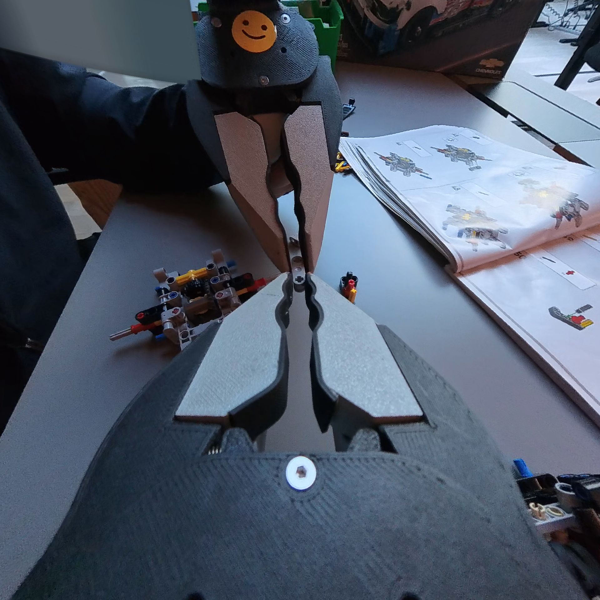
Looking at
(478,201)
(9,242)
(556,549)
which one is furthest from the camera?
(478,201)

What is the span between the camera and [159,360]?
7.27 inches

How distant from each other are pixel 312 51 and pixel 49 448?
0.288m

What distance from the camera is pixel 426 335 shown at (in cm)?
19.2

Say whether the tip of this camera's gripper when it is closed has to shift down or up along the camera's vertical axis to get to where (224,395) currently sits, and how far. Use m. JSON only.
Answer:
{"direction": "down", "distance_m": 0.040}

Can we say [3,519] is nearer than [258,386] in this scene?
No

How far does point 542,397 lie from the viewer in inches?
6.46

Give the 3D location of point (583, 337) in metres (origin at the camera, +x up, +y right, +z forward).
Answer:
(-0.027, 0.206, 0.183)

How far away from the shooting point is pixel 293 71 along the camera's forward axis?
0.149m

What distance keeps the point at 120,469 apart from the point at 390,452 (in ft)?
0.196

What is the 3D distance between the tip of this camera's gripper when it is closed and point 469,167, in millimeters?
305

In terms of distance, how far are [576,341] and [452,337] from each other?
0.084 metres

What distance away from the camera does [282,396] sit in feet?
0.254

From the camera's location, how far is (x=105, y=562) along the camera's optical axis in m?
0.039

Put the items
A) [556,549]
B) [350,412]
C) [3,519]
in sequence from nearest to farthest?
[350,412] < [556,549] < [3,519]

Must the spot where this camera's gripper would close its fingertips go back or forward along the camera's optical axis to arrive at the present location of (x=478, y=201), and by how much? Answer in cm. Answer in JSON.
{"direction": "forward", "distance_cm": 11.1}

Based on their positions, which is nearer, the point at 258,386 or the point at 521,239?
the point at 258,386

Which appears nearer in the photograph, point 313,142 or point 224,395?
point 224,395

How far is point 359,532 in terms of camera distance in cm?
4.2

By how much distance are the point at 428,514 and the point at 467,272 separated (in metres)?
0.226

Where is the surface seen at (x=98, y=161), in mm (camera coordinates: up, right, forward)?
(164, -238, 297)

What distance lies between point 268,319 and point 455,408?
0.214ft

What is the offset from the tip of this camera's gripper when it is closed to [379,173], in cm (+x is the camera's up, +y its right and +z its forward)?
(14.2, 9.9, 15.7)

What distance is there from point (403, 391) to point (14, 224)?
12.04 inches

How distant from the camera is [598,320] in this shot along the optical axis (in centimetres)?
19.1

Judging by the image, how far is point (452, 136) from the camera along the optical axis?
37.3 cm

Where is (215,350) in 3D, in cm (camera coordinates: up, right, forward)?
(-1.7, -2.8, 8.4)
